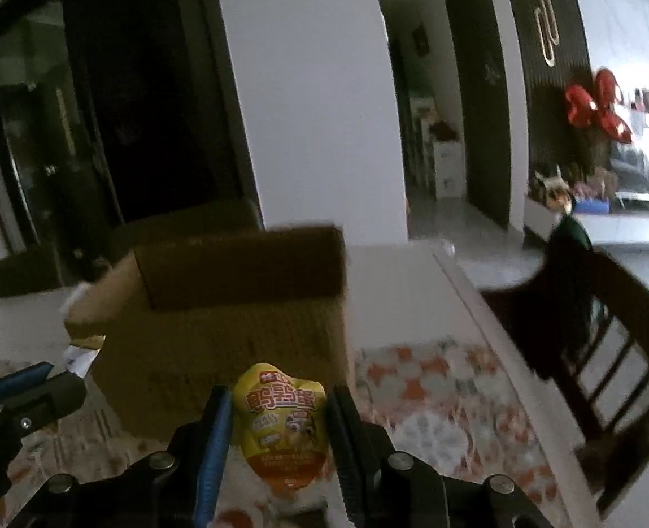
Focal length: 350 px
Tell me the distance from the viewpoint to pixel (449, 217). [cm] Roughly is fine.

292 centimetres

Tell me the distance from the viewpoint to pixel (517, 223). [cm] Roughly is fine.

234 centimetres

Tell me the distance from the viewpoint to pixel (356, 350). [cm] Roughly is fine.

39 centimetres

